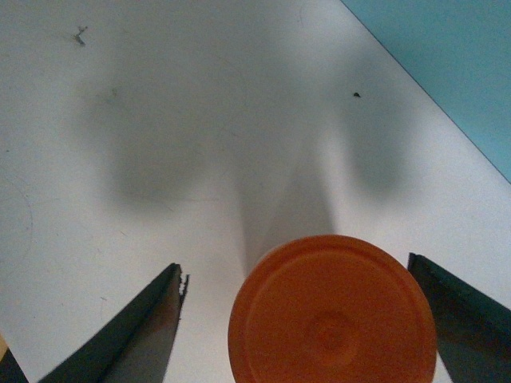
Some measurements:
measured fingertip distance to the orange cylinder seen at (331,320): 3.3 cm
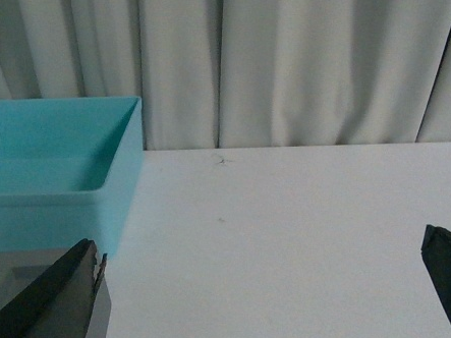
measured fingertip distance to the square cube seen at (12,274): 31.6 cm
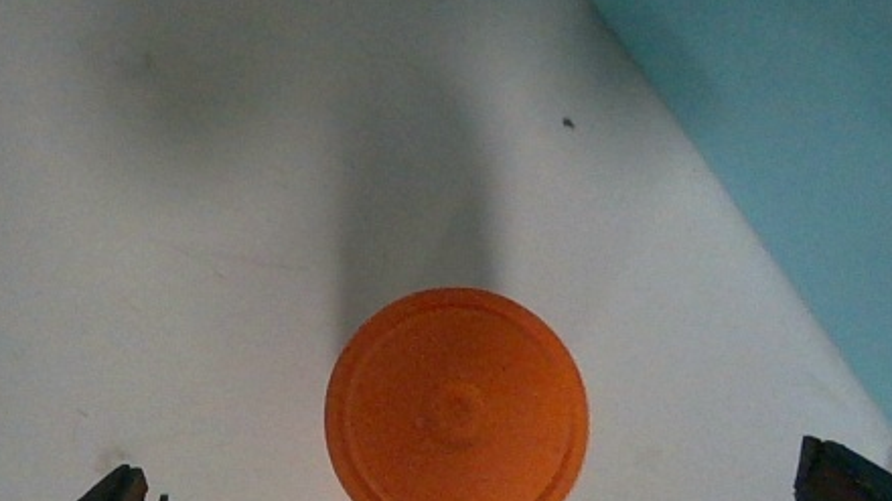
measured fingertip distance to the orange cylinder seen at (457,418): 3.2 cm
